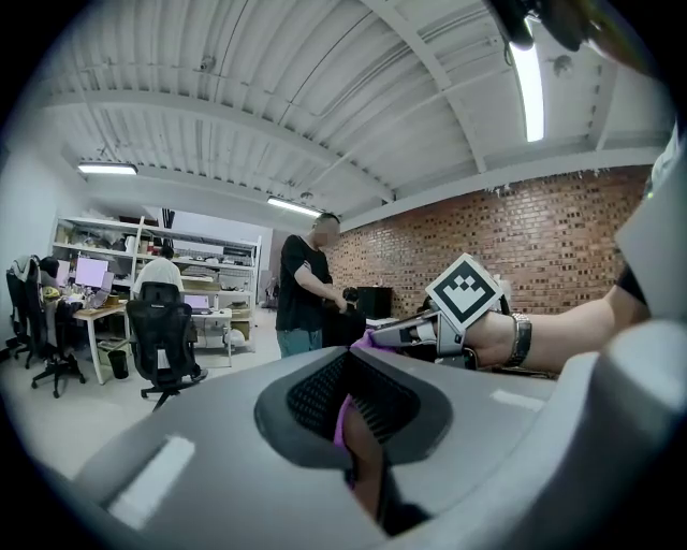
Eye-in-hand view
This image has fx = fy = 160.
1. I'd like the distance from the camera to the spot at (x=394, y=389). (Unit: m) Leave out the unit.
0.07
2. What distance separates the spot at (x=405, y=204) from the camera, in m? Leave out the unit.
2.82
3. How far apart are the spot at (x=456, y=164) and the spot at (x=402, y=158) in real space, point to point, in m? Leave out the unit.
0.94
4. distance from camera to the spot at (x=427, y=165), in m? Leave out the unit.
2.31
